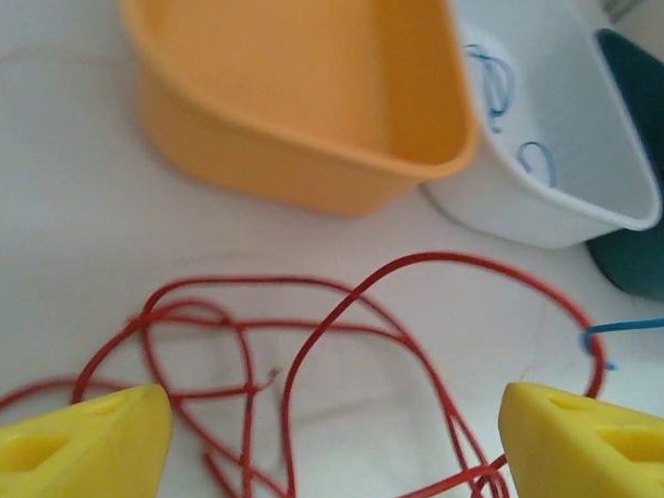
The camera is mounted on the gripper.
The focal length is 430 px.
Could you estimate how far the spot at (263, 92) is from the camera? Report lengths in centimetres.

24.0 centimetres

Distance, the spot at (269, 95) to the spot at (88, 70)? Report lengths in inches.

3.6 inches

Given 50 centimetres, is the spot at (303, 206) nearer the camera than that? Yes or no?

Yes

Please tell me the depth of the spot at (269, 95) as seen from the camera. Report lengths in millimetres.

242 millimetres

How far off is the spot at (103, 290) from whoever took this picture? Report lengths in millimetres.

163 millimetres

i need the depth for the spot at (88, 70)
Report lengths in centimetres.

19.9 centimetres

